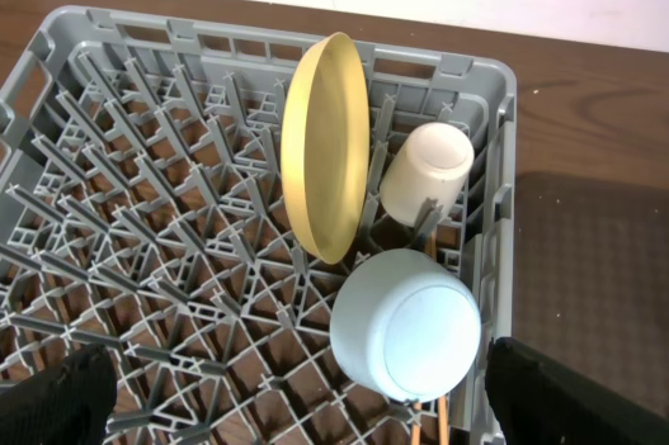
**Question:** Question for the scene: gripper goes 15 centimetres ahead in its facing direction — is the grey dishwasher rack located at (76, 179) still beyond it?
**Answer:** yes

**Question:** Should you shift left or right to be lined up with the grey dishwasher rack located at (76, 179)?
**Answer:** left

**Question:** How far in front of the tool tip does the yellow plate located at (328, 140) sit along the approach axis, ignoring sideways offset? Report lengths in cm. Roughly is fine.
**Answer:** approximately 30 centimetres

**Question:** left or right to line up w/ the yellow plate located at (328, 140)?
**Answer:** right

**Question:** How far apart are the fingertips and the light blue bowl located at (406, 325)? Report lengths in cm. Roughly is fine.
**Answer:** approximately 21 centimetres

